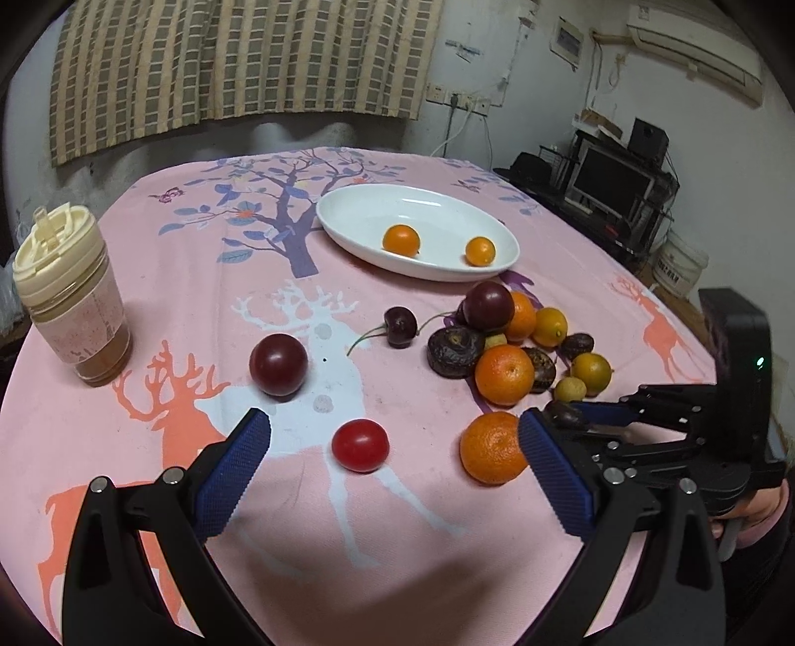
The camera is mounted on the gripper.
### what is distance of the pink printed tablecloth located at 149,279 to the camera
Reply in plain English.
About 0.237 m from the camera.

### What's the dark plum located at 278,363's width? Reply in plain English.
That'd be about 0.038 m.

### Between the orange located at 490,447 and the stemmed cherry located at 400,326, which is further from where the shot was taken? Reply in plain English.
It would be the stemmed cherry.

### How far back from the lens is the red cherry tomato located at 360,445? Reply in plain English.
It's 0.149 m away.

